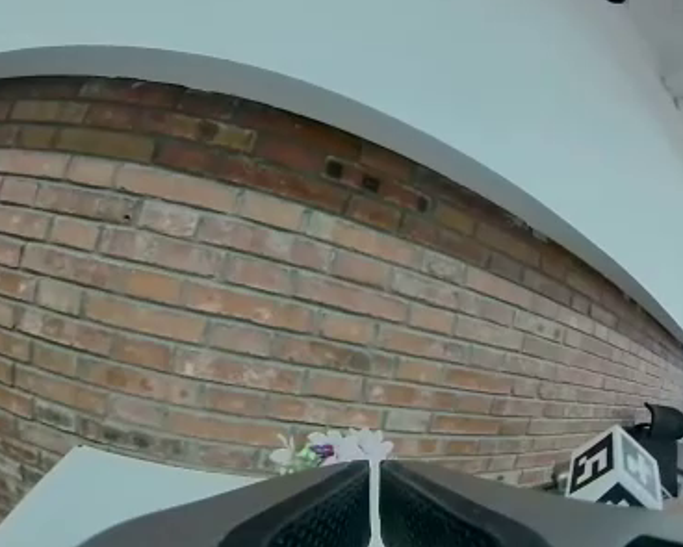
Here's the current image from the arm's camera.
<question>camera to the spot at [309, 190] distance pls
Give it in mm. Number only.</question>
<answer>516</answer>
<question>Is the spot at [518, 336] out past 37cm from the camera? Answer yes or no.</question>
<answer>Yes</answer>
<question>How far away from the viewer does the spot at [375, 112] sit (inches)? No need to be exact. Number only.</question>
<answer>16</answer>
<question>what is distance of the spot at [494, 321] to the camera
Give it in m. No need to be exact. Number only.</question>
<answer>0.61</answer>
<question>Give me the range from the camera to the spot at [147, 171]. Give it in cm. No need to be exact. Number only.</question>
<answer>45</answer>
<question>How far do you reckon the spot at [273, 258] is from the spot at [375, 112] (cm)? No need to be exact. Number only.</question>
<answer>29</answer>
